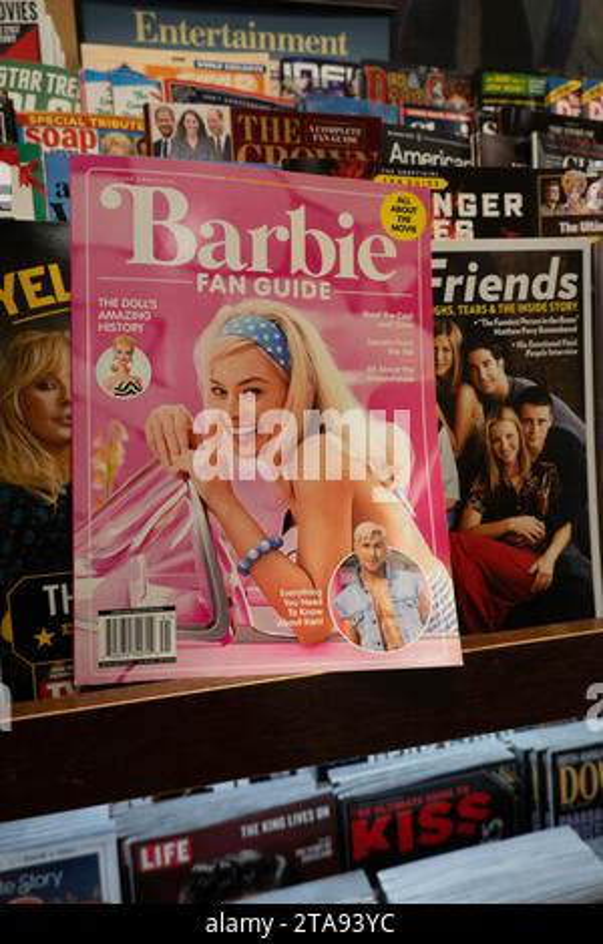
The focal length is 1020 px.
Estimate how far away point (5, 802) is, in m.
0.51
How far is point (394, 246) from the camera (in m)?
0.58
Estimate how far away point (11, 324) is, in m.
0.54
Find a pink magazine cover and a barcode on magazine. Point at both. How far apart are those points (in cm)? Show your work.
Pink magazine cover: at (254, 426), depth ≈ 55.7 cm
Barcode on magazine: at (137, 635), depth ≈ 53.3 cm
Offset across the image ≈ 12.5 cm
Depth offset = 55.7 - 53.3 = 2.4 cm
Straight-line distance = sqrt(offset across the image^2 + depth offset^2) = sqrt(12.5^2 + 2.4^2) = 12.7 cm
